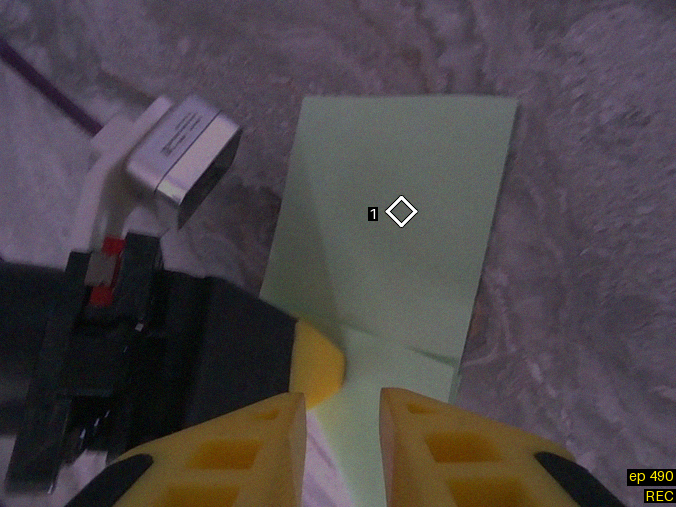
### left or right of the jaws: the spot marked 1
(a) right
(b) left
(a) right

